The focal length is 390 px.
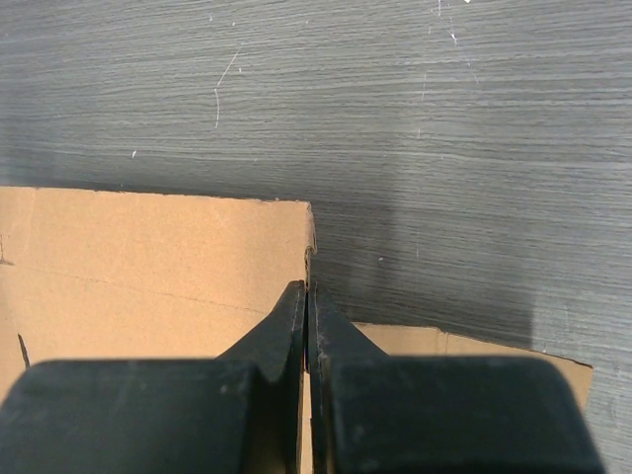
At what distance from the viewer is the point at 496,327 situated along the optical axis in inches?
8.64

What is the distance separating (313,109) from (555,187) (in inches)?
5.96

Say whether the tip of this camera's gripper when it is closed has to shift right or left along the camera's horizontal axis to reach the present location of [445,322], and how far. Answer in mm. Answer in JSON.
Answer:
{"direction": "right", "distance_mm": 82}

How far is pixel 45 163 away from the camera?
34.7 centimetres

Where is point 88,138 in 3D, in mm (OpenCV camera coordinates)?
(-190, -88, 329)

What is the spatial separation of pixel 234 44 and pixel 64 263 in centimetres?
19.1

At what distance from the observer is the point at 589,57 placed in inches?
7.98

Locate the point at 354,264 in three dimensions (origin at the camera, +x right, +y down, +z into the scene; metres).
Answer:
(0.028, 0.014, 0.248)

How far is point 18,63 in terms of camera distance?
35.9cm

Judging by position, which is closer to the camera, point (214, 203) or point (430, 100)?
point (214, 203)

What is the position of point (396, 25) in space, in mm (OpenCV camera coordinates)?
(53, -134, 238)

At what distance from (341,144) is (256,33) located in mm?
105

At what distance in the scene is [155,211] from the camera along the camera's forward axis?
22.1 cm

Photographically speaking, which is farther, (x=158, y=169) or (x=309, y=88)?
(x=158, y=169)

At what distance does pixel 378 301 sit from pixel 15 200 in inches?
10.13

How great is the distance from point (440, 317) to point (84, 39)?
0.364 m

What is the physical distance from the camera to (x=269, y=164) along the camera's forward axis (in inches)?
10.57

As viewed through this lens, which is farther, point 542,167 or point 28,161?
point 28,161

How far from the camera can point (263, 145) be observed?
0.270 metres

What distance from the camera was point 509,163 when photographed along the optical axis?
0.216m

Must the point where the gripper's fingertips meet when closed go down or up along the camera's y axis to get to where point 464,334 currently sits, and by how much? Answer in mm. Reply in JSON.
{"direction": "down", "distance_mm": 36}

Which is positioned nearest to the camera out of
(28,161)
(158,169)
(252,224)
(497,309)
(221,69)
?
(252,224)

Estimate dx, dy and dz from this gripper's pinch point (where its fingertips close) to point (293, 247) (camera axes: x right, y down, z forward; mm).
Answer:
(-6, -15, 39)

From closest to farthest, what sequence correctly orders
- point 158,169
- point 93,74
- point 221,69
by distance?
1. point 221,69
2. point 158,169
3. point 93,74

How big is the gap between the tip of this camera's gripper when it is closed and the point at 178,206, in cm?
10.3

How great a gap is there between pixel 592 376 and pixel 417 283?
10.1 centimetres

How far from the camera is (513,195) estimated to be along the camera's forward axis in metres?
0.216
